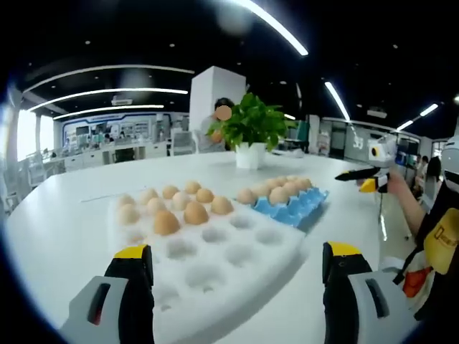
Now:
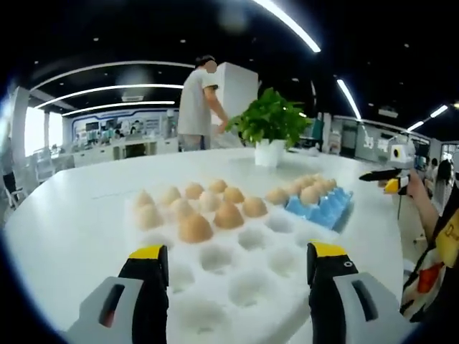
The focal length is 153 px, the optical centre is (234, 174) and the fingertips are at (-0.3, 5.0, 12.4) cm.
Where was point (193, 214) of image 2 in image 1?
[164, 211]
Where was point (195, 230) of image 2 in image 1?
[164, 225]
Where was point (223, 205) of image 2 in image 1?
[190, 204]
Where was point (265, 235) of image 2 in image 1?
[227, 231]
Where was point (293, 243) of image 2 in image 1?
[254, 238]
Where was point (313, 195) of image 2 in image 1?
[283, 195]
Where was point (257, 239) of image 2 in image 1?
[219, 234]
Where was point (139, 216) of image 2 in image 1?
[119, 215]
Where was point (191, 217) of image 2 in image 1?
[161, 214]
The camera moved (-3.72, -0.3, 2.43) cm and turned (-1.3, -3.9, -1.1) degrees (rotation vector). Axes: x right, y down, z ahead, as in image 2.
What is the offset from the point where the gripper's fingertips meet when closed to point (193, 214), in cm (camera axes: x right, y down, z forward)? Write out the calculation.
In image 1: (164, 211)
Lens distortion: too large to triangulate
Estimated depth ~ 18.4 cm
Right of the camera ~ -5.2 cm
Down from the camera ~ 5.0 cm
From the fingertips = (right, down, depth) - fingertips = (-5.2, 5.0, 18.4) - (-0.3, 5.0, 12.4) = (-4.9, 0.0, 6.0) cm
Between the fingers? no
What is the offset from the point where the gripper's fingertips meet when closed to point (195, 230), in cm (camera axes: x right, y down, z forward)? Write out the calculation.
In image 1: (164, 225)
Lens distortion: too large to triangulate
Estimated depth ~ 16.4 cm
Right of the camera ~ -4.5 cm
Down from the camera ~ 6.5 cm
From the fingertips = (right, down, depth) - fingertips = (-4.5, 6.5, 16.4) - (-0.3, 5.0, 12.4) = (-4.2, 1.5, 4.0) cm
Between the fingers? no
